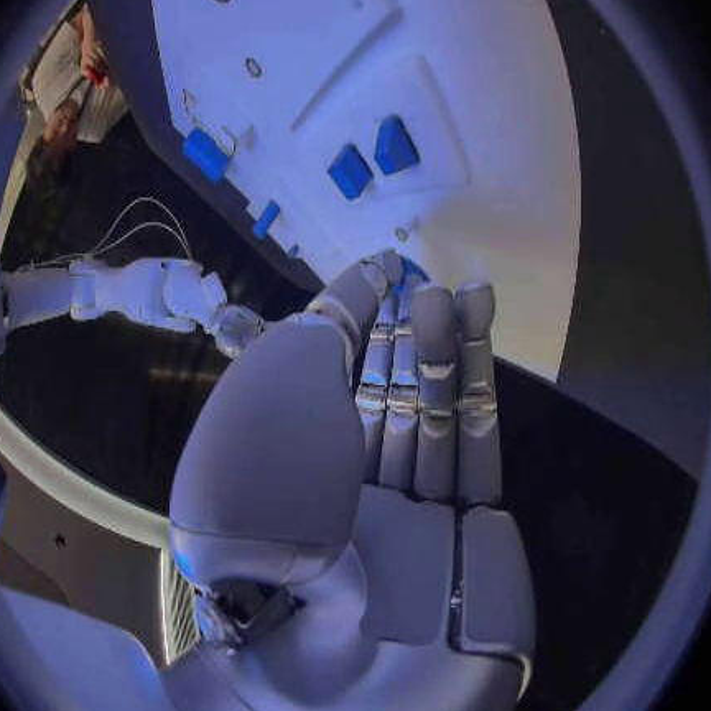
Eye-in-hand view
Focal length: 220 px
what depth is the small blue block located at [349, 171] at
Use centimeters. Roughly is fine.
The camera is 11 cm from the small blue block located at [349, 171].
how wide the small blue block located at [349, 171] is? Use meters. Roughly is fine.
The small blue block located at [349, 171]: about 0.02 m.
